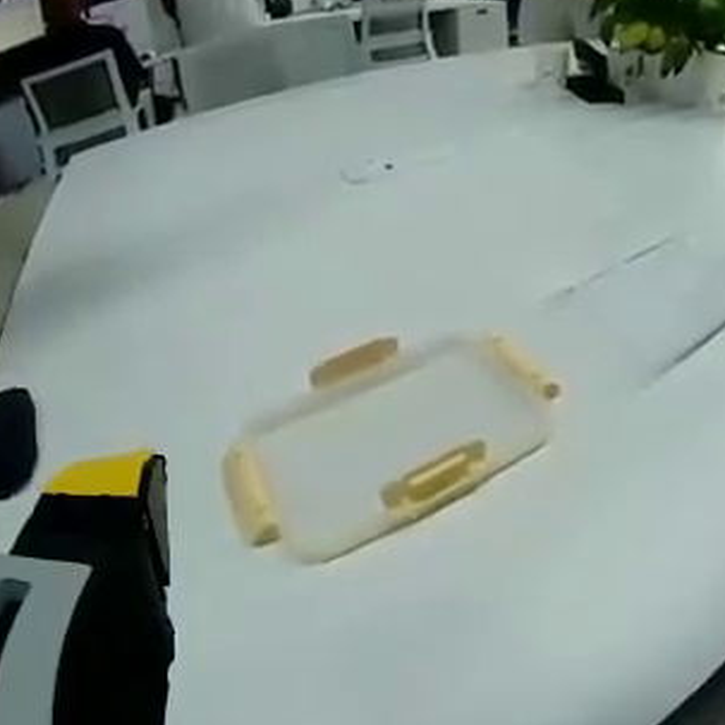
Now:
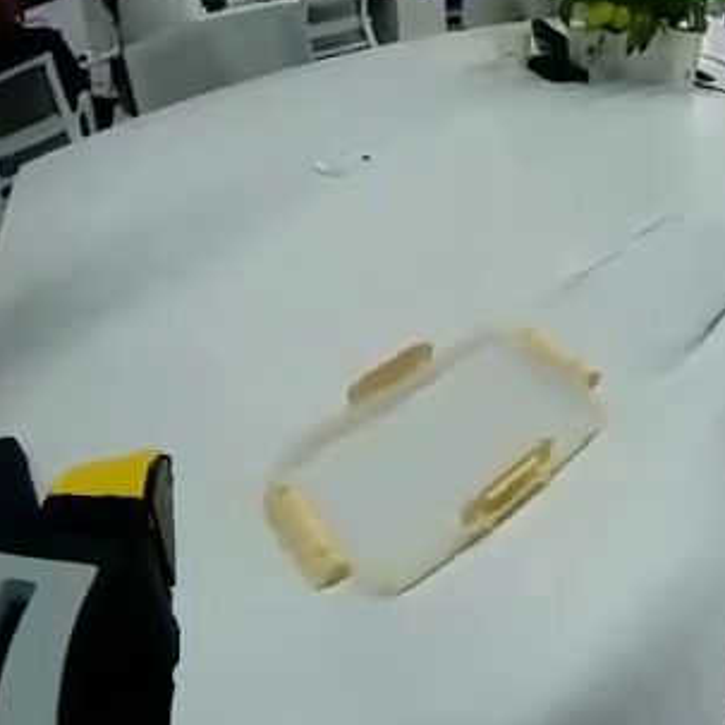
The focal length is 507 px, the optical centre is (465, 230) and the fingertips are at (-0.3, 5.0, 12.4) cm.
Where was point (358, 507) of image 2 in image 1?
[303, 479]
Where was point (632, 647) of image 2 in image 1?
[545, 648]
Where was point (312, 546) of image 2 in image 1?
[252, 507]
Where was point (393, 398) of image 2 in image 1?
[357, 387]
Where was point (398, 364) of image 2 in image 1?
[361, 355]
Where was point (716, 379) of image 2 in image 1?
[685, 401]
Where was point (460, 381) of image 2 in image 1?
[423, 381]
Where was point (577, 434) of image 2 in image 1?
[523, 442]
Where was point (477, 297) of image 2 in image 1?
[464, 303]
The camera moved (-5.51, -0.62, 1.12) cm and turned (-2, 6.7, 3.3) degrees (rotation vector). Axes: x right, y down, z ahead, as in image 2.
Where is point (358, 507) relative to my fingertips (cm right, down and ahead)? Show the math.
Same point in image 1: (303, 479)
Lens distortion: large, but it has little effect on this depth
Without the rotation = (303, 479) rotated by (2, -6.7, -3.3) degrees = (253, 478)
Shift in x = 253 − 358 = -105 px
Pixels from centre = 253 − 465 = -212 px
Depth = (focal length × move right − pixels from centre × move ahead) ÷ shift = (507 × (-5.51) − (-212) × 1.12) ÷ (-105) = (-2793.57 − (-237.44)) ÷ (-105) = -2556.13 ÷ (-105) = 24.3 cm
Right of the camera ≈ -5.8 cm
Down from the camera ≈ 15.1 cm
From the fingertips = (right, down, depth) − fingertips = (-5.8, 15.1, 24.3) − (-0.3, 5.0, 12.4) = (-5.5, 10.1, 11.9) cm
Between the fingers? no
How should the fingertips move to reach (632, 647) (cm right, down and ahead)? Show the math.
Same point in image 1: (545, 648)
Lens distortion: too large to triangulate
Depth ≈ 16.0 cm
Right of the camera ≈ 7.5 cm
Down from the camera ≈ 18.7 cm
From the fingertips = (right, down, depth) − fingertips = (7.5, 18.7, 16.0) − (-0.3, 5.0, 12.4) = (7.8, 13.7, 3.6) cm
Between the fingers? no
